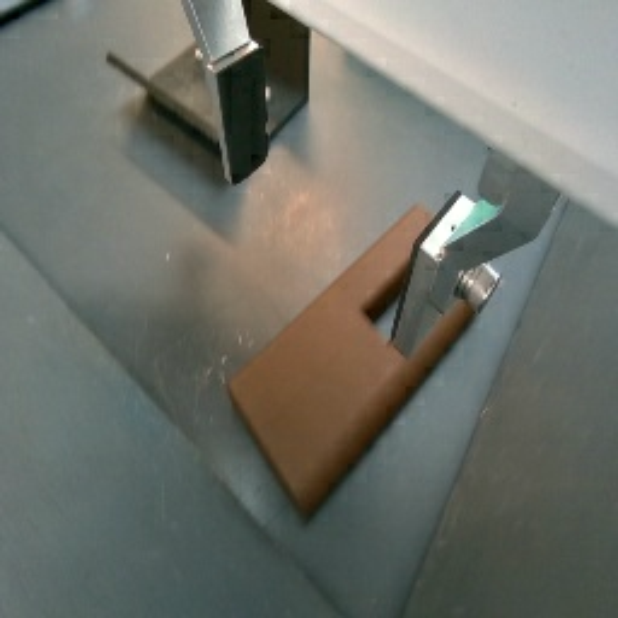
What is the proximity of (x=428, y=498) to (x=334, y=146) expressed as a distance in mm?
209

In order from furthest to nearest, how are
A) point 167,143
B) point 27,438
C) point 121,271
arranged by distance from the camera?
point 167,143 > point 121,271 > point 27,438

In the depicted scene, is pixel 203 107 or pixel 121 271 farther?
pixel 203 107

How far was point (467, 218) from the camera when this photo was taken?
0.329ft

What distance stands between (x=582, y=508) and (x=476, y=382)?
0.263 feet

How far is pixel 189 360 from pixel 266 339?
47mm

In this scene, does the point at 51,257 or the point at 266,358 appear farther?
the point at 51,257

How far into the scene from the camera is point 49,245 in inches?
10.15

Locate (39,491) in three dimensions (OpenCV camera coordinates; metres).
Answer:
(-0.097, 0.051, 0.138)

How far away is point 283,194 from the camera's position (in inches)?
11.05

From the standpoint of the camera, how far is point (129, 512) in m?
0.15

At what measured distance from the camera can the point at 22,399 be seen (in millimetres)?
163

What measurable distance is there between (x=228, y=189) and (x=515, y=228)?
22.6cm

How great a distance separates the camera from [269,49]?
317mm

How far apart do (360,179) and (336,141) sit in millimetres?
38

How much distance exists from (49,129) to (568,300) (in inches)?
15.34

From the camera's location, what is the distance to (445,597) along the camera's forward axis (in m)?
0.16

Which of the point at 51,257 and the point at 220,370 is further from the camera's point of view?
the point at 51,257

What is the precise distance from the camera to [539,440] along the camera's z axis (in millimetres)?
173

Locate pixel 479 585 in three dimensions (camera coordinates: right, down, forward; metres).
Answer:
(0.072, 0.084, 0.151)

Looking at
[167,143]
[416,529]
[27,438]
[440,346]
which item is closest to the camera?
[27,438]

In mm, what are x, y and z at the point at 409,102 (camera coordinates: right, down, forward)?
(95, -137, 330)

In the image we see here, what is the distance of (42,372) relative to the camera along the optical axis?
0.18 meters
